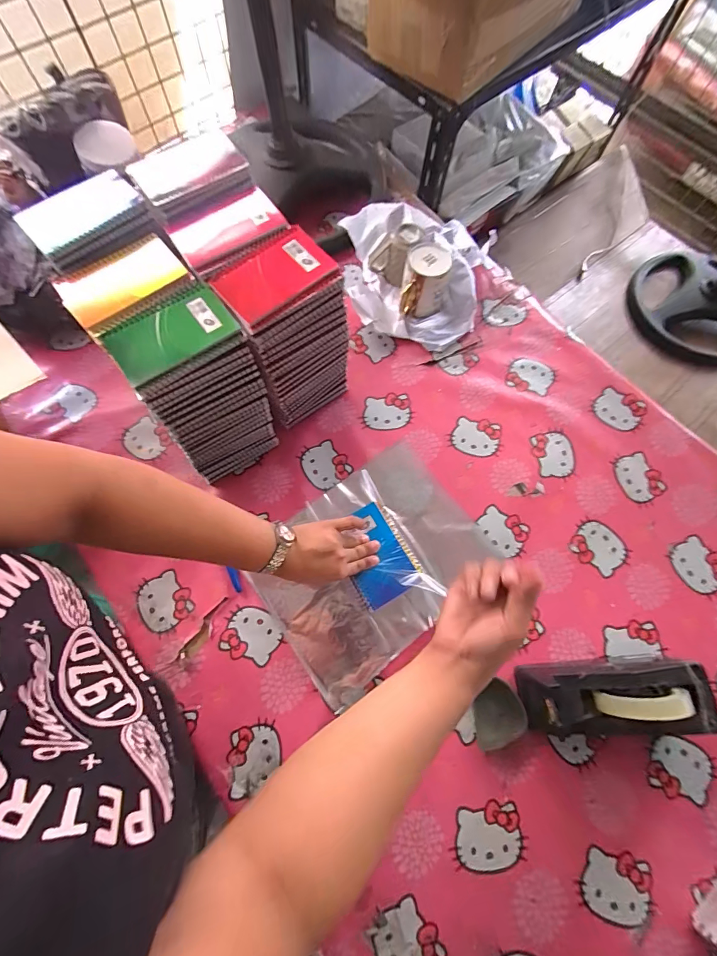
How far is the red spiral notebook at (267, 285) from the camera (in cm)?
46.0
